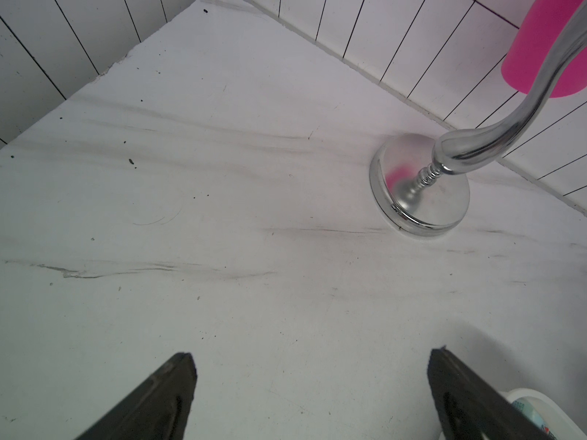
(1) I'd like to know which is nearer the camera: the spot at (402, 256) or the spot at (115, 395).
Solution: the spot at (115, 395)
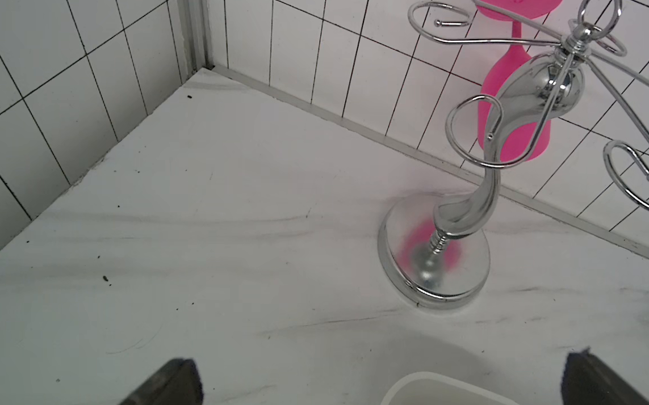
(2) I'd like to know which is nearer the camera: the spot at (175, 396) or the spot at (379, 121).
Solution: the spot at (175, 396)
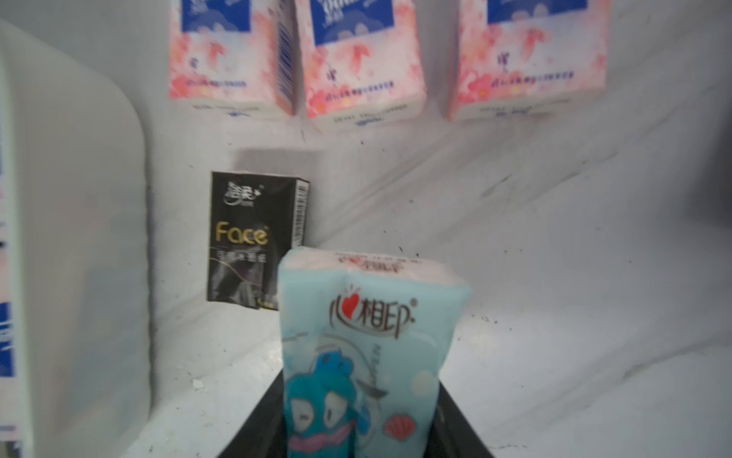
(3) I'd like to know which is nearer the camera: the spot at (290, 373) or the spot at (222, 123).
Solution: the spot at (290, 373)
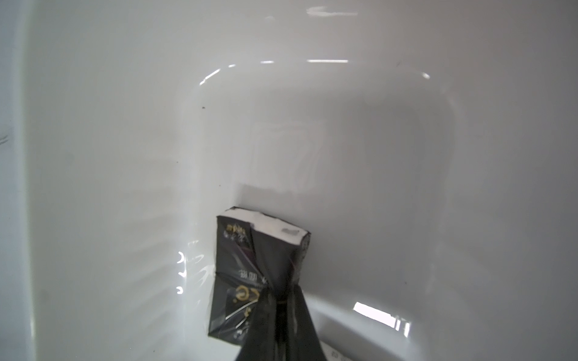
(4) I'd like to know which is nearer the camera: the spot at (253, 75) or the spot at (173, 248).
Solution: the spot at (253, 75)
